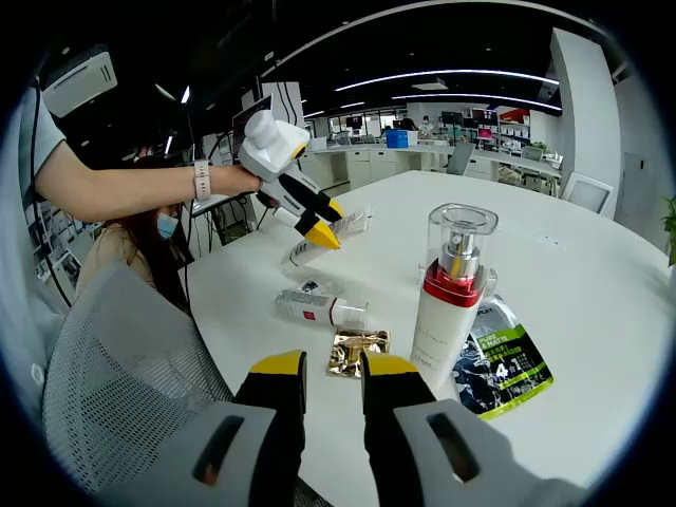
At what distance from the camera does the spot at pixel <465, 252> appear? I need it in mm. 107
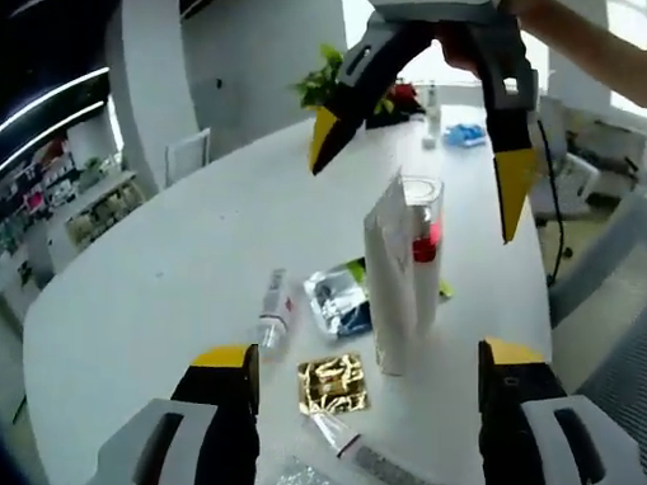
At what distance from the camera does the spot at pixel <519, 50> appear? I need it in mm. 92
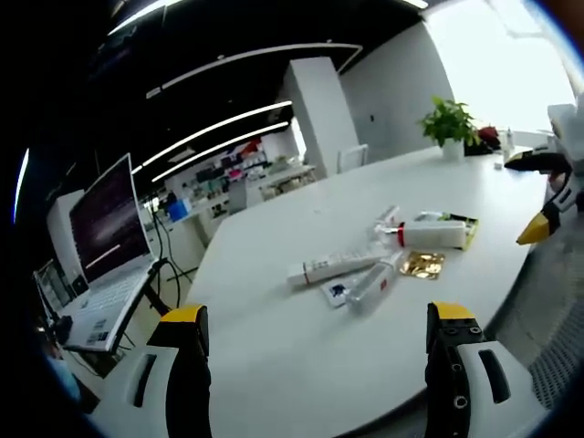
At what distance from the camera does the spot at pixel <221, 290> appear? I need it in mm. 387
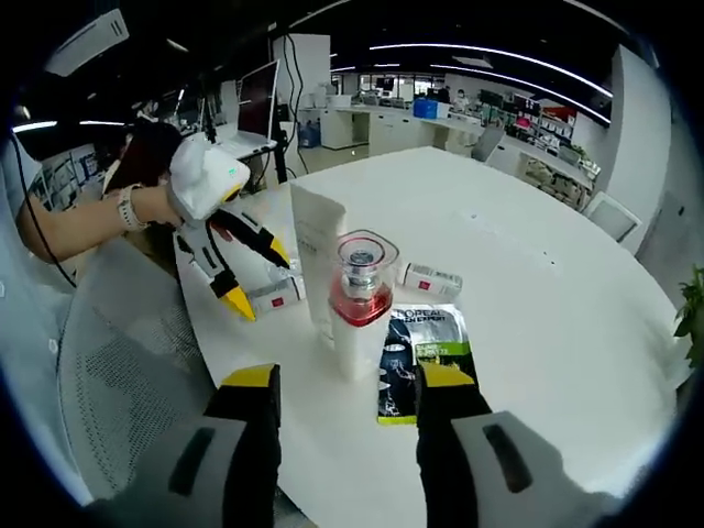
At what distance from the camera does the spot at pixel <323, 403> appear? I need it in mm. 212
